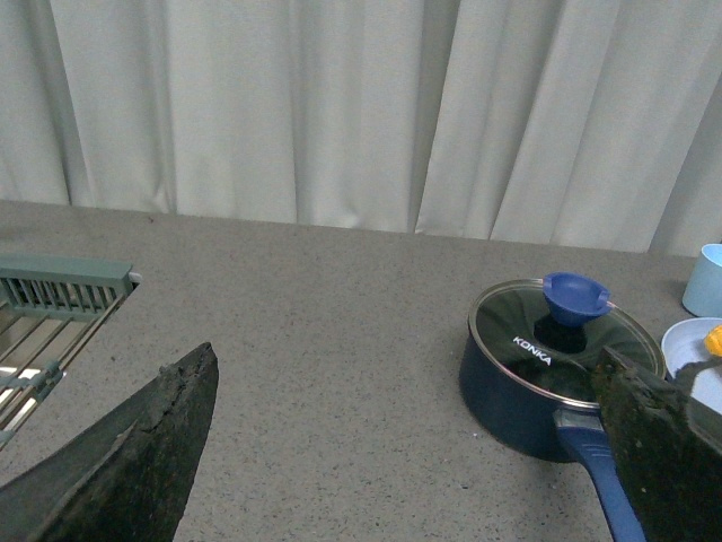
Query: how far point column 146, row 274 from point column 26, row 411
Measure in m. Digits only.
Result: 0.216
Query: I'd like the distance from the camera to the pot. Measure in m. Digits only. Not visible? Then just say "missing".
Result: 0.370
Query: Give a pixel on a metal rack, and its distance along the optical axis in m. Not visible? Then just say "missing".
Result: column 51, row 311, 0.631m
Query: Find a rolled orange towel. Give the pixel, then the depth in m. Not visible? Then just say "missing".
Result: missing
